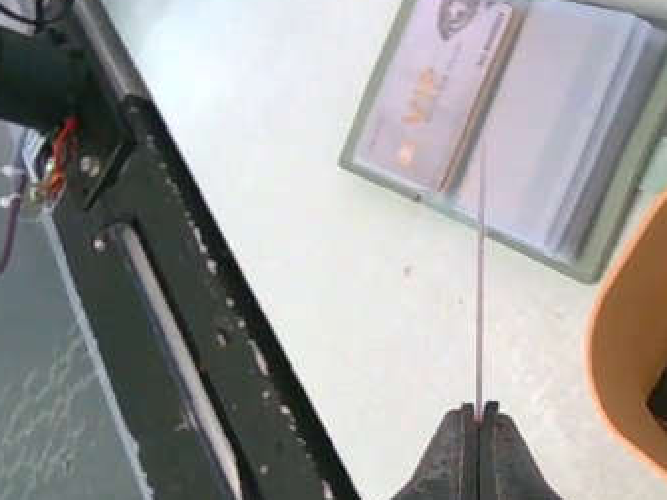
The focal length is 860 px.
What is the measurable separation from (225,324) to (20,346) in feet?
0.82

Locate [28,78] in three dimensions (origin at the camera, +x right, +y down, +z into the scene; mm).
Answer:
(-201, -114, 637)

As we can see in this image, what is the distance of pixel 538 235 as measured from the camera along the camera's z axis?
1.074 feet

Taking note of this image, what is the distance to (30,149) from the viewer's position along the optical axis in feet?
2.36

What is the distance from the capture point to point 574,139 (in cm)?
32.2

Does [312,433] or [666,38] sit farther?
[312,433]

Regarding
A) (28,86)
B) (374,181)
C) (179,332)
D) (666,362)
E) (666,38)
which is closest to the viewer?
(666,362)

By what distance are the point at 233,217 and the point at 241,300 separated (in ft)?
0.17

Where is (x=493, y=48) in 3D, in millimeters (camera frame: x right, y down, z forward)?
(69, -86, 368)

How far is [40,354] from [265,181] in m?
0.26

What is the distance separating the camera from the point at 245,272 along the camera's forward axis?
495mm

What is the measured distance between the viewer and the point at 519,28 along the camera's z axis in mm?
358

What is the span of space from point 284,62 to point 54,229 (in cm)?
26.0

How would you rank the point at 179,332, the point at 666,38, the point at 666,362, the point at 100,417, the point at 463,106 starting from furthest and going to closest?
the point at 100,417, the point at 179,332, the point at 463,106, the point at 666,38, the point at 666,362

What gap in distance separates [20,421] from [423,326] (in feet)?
1.29

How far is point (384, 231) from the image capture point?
1.361 ft

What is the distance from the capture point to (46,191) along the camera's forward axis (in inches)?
26.76

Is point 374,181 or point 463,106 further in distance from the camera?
point 374,181

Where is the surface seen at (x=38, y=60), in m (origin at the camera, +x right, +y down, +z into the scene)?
(-0.195, -0.127, 0.641)

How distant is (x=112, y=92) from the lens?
0.64 meters

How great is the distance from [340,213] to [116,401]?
215 mm

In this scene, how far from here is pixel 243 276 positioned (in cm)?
50.1

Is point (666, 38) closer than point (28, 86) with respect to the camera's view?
Yes
